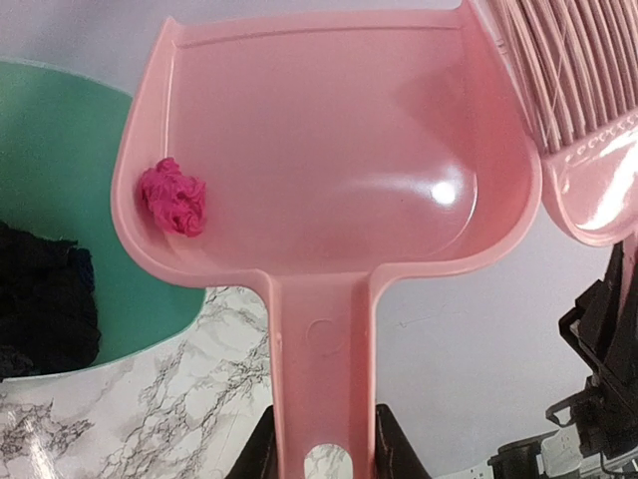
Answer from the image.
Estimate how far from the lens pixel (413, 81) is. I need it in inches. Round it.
5 in

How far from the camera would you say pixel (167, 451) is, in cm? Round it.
36 cm

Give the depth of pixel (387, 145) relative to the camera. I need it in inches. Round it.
5 in

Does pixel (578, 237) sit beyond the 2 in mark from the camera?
yep

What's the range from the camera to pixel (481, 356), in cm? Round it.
68 cm

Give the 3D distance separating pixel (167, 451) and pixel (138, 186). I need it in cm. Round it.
41 cm

